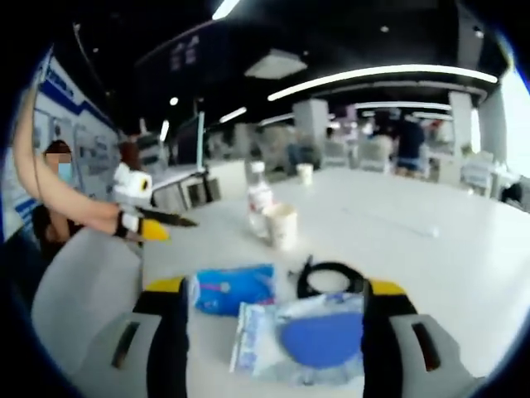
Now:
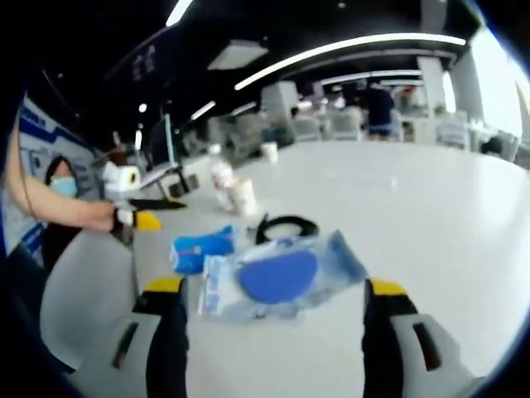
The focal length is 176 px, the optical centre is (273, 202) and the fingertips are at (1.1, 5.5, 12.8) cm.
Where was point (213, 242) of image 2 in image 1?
[246, 282]
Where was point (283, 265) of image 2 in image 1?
[333, 325]
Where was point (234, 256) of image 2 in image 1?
[275, 307]
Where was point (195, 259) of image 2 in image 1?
[221, 298]
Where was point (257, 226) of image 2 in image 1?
[299, 271]
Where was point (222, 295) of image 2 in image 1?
[260, 354]
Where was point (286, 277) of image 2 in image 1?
[337, 341]
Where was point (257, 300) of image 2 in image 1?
[302, 364]
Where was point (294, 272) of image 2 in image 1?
[344, 334]
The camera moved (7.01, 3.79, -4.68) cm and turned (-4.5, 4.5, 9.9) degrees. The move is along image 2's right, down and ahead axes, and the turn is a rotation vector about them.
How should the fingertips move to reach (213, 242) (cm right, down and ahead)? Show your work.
In image 1: (246, 282)
Lens distortion: too large to triangulate
Depth ≈ 31.0 cm
Right of the camera ≈ -11.3 cm
Down from the camera ≈ 7.5 cm
From the fingertips = (right, down, depth) - fingertips = (-11.3, 7.5, 31.0) - (1.1, 5.5, 12.8) = (-12.4, 2.0, 18.2) cm
Is that point where the fingertips would close? no
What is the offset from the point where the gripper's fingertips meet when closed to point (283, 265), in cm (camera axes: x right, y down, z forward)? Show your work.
In image 1: (333, 325)
Lens distortion: too large to triangulate
Depth ≈ 23.0 cm
Right of the camera ≈ 1.4 cm
Down from the camera ≈ 8.7 cm
From the fingertips = (right, down, depth) - fingertips = (1.4, 8.7, 23.0) - (1.1, 5.5, 12.8) = (0.3, 3.2, 10.2) cm
Is that point where the fingertips would close? no
